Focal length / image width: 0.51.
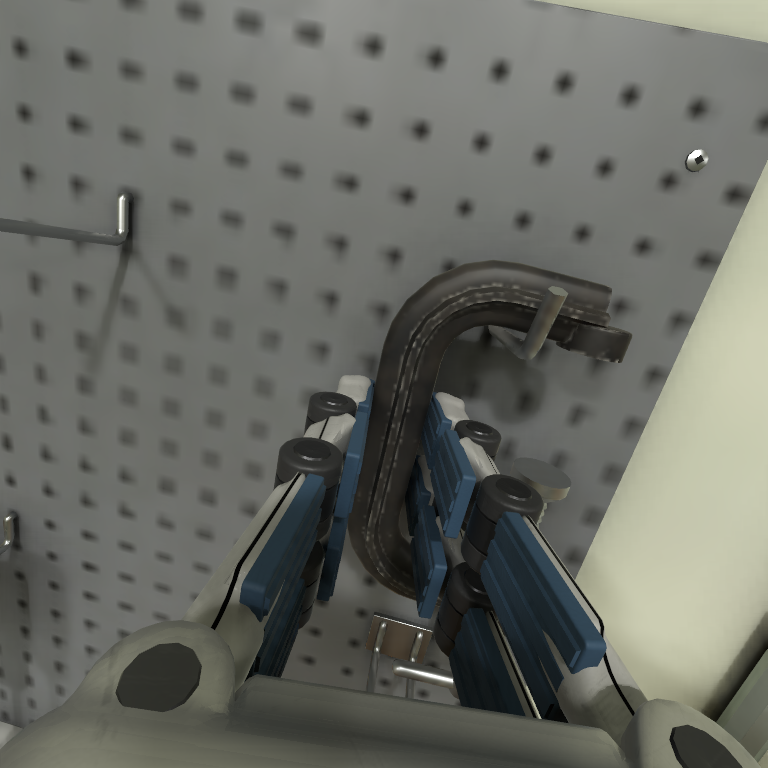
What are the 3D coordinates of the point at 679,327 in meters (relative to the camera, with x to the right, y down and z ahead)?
(0.127, -0.024, 0.175)

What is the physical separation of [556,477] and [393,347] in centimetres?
8.1

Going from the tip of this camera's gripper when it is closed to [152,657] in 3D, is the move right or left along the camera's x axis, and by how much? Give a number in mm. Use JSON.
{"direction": "left", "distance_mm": 27}

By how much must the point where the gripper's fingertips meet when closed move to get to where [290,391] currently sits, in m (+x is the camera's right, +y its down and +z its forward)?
(-0.050, -0.025, 0.062)

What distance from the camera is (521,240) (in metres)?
0.17

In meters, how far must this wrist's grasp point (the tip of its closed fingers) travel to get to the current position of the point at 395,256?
0.09

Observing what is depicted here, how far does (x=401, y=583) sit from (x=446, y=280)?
121mm

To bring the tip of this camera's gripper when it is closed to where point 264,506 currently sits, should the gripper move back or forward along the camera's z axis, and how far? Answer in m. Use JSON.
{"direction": "back", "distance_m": 0.064}

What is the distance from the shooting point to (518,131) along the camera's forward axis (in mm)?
162

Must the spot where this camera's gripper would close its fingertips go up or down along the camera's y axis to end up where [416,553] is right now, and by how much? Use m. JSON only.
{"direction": "down", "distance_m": 0.026}

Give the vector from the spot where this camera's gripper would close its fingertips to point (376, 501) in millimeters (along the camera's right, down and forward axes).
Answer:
(-5, 16, 10)

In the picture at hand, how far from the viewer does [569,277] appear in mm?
133

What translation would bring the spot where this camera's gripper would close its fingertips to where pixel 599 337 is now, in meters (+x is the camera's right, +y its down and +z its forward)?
(0.067, -0.044, -0.015)

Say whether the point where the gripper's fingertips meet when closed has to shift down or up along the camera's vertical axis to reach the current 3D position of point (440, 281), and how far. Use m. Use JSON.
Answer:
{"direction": "up", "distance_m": 0.063}

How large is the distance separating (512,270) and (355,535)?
119mm

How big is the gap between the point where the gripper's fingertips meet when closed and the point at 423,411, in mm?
23

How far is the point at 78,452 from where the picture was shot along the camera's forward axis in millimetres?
238

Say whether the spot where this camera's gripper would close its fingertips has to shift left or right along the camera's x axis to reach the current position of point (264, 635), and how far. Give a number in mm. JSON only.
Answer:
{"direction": "left", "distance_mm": 20}

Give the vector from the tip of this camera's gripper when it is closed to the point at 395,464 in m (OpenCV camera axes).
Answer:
(0.002, 0.002, 0.010)

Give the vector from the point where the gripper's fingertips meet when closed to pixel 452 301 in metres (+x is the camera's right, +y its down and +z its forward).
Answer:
(0.020, -0.055, -0.014)
